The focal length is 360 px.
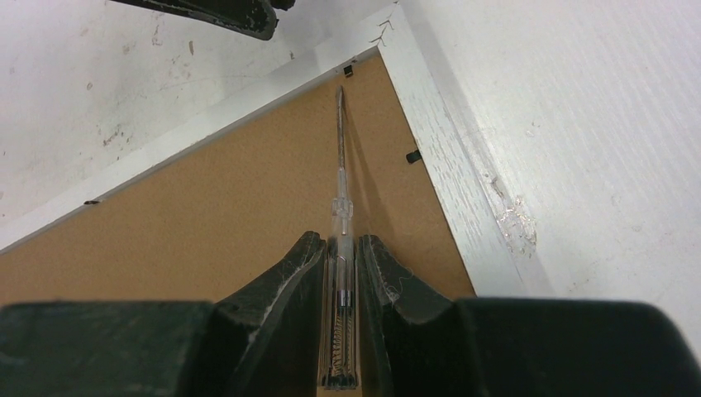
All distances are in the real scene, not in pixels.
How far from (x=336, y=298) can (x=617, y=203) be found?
0.121 metres

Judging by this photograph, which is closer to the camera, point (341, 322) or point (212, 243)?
point (341, 322)

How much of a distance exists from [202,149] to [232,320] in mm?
192

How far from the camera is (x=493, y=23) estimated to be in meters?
0.177

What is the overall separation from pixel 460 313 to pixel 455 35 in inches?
7.26

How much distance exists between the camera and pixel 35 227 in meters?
0.254

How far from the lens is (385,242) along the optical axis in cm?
16.0

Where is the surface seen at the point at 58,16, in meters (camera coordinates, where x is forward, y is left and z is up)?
(0.335, 0.273, 0.171)

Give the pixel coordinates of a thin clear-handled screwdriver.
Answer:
(339, 165)

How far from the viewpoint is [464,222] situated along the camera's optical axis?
14.5cm

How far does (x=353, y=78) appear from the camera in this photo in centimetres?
17.9

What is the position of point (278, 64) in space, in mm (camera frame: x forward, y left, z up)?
(225, 43, 84)

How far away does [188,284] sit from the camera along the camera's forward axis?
19.7 cm

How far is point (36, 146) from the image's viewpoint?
0.311m

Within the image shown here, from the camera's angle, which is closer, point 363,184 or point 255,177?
point 363,184

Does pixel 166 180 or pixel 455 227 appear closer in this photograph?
pixel 455 227

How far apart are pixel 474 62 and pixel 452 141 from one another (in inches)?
2.11

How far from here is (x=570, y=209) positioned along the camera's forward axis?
0.496 feet
